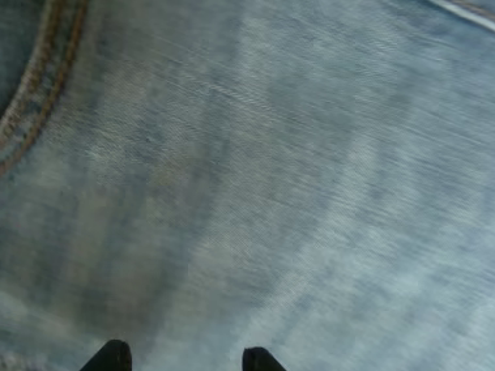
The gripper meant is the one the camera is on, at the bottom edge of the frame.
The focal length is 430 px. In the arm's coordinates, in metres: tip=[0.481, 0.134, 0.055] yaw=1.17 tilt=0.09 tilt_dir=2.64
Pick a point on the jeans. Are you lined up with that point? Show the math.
Jeans: pixel (197, 166)
Going straight down, the gripper lands at: (185, 244)
Offset right in the picture: about 0.004 m
Offset up in the picture: about 0.029 m
Picture right, in the arm's axes = (cos(yaw), sin(yaw)) = (cos(1.17), sin(1.17)) = (0.390, 0.921)
Picture up, in the arm's axes = (-sin(yaw), cos(yaw)) = (-0.921, 0.390)
Move = offset right * picture right + offset up * picture up = 0.004 * (0.390, 0.921) + 0.029 * (-0.921, 0.390) = (-0.025, 0.015) m
New position = tip + move = (0.481, 0.134) + (-0.025, 0.015) = (0.456, 0.149) m
Length of the move = sqrt((-0.025)^2 + 0.015^2) = 0.029 m
Lined up (within 0.02 m)? 0.029 >= 0.02, so no
